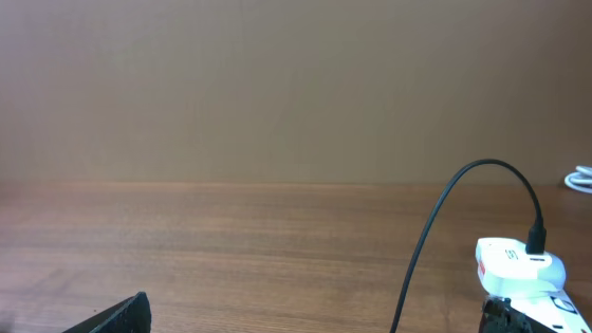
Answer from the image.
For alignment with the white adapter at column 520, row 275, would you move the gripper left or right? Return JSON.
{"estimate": "right"}
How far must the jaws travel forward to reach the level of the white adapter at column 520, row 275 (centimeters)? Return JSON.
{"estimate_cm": 17.4}
